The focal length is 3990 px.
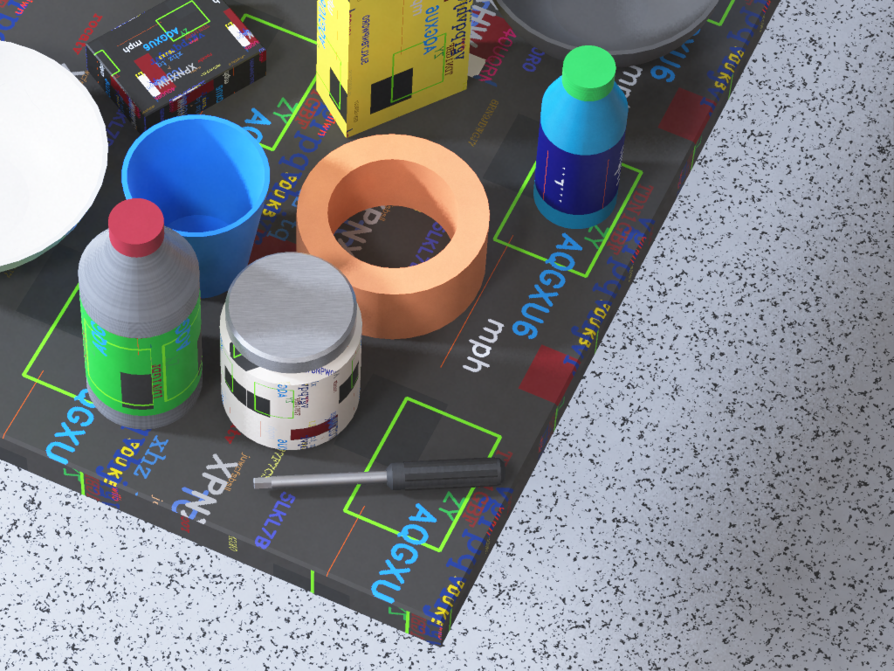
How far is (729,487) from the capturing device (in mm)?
3122

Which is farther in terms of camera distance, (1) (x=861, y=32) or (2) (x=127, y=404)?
(1) (x=861, y=32)

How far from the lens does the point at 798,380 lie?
3.176 meters

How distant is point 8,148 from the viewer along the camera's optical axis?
2.374m

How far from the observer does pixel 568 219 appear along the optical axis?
7.730 feet

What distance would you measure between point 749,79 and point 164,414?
45.95 inches

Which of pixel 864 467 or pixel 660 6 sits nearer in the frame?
pixel 660 6

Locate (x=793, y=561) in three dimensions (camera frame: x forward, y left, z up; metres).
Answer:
(3.088, -0.268, -0.175)

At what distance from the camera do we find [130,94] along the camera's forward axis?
93.31 inches

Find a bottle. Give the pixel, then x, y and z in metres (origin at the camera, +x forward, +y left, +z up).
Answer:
(140,319), at (2.183, 0.167, 0.009)

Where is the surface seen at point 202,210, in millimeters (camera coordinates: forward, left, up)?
(2351, 144, 74)

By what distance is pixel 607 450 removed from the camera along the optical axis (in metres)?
3.135

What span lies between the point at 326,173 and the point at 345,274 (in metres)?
0.071

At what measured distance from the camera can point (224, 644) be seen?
303.2 centimetres

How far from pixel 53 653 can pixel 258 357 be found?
87.6 centimetres

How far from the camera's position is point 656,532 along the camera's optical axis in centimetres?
309.8

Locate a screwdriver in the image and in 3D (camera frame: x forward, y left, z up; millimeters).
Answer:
(405, 475), at (2252, 23, -79)

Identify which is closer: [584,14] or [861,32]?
[584,14]

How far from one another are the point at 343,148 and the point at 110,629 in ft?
2.637
